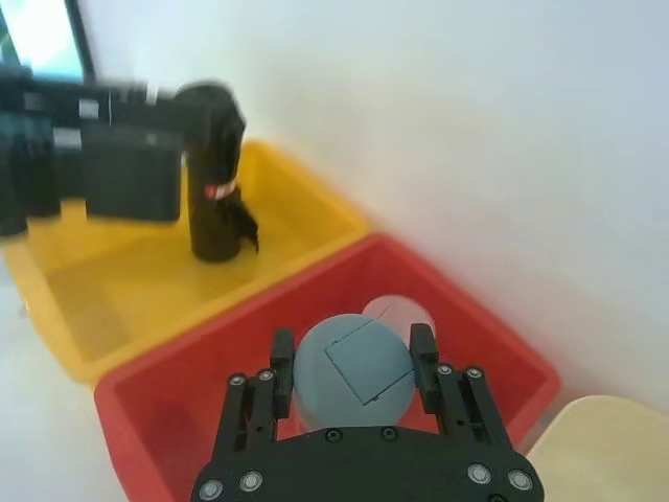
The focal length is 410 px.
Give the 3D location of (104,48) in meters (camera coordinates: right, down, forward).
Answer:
(-0.392, -0.341, 0.686)

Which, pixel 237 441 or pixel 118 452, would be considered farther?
pixel 118 452

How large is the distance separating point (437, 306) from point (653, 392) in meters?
0.151

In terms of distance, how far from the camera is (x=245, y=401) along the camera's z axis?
14.2 centimetres

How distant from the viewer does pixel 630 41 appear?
0.204 m

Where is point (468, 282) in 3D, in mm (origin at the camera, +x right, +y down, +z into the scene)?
(110, 26, 340)

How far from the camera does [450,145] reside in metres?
0.301

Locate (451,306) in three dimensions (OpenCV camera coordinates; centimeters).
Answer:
(8.9, 4.3, 31.8)

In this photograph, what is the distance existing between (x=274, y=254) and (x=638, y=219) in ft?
0.970

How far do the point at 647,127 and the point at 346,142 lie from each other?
0.735 feet

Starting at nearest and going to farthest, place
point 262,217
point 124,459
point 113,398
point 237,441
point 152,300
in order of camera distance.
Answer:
1. point 237,441
2. point 124,459
3. point 113,398
4. point 152,300
5. point 262,217

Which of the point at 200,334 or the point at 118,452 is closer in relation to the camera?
the point at 118,452

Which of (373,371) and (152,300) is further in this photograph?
(152,300)

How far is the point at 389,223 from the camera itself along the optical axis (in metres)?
0.376

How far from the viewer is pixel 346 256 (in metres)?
0.329

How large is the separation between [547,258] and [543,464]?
0.150 meters

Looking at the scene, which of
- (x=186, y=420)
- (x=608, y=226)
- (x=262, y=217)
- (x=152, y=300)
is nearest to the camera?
(x=608, y=226)

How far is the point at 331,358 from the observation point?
0.162 m

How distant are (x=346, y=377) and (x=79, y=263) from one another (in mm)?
322

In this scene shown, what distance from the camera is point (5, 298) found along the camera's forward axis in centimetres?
33.8

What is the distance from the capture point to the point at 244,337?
0.291m

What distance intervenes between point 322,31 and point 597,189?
240 mm

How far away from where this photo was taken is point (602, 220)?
251mm
